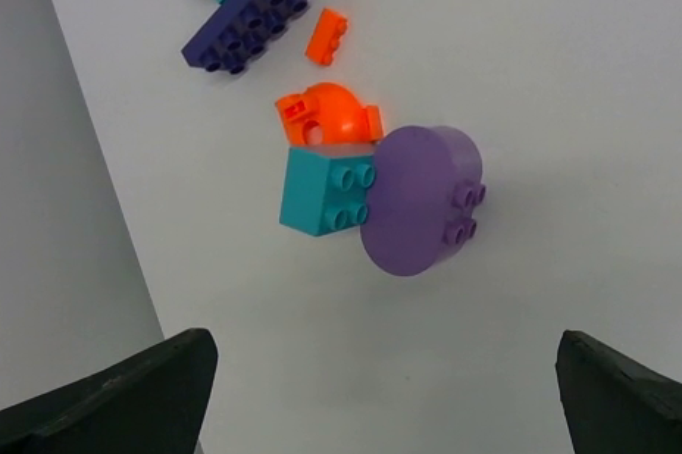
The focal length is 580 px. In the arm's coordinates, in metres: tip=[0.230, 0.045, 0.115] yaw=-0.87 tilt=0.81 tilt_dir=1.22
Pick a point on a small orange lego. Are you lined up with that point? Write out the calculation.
Small orange lego: at (324, 115)
Spot straight below the gripper: (519, 264)
Offset right in the image ≈ -0.092 m
Offset up in the image ≈ 0.067 m
Image right, in the arm's axes = (cos(yaw), sin(yaw)) = (cos(-0.87), sin(-0.87)) = (0.645, -0.764)
Image up, in the arm's axes = (-sin(yaw), cos(yaw)) = (0.764, 0.645)
Move = offset right × image right + offset up × image up = -0.092 × (0.645, -0.764) + 0.067 × (0.764, 0.645) = (-0.008, 0.114) m
Target = tip + move = (0.230, 0.045) + (-0.008, 0.114) = (0.222, 0.159) m
Length of the move = √((-0.008)² + 0.114²) = 0.114 m
Lined up (within 0.02 m)? 0.114 ≥ 0.02, so no
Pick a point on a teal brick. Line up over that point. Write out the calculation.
Teal brick: at (328, 181)
Spot straight below the gripper: (519, 264)
Offset right in the image ≈ -0.056 m
Offset up in the image ≈ 0.038 m
Image right, in the arm's axes = (cos(yaw), sin(yaw)) = (cos(-0.87), sin(-0.87)) = (0.645, -0.764)
Image up, in the arm's axes = (-sin(yaw), cos(yaw)) = (0.764, 0.645)
Move = offset right × image right + offset up × image up = -0.056 × (0.645, -0.764) + 0.038 × (0.764, 0.645) = (-0.007, 0.067) m
Target = tip + move = (0.230, 0.045) + (-0.007, 0.067) = (0.223, 0.112) m
Length of the move = √((-0.007)² + 0.067²) = 0.067 m
Lined up before the move (within 0.02 m)? 0.067 ≥ 0.02, so no
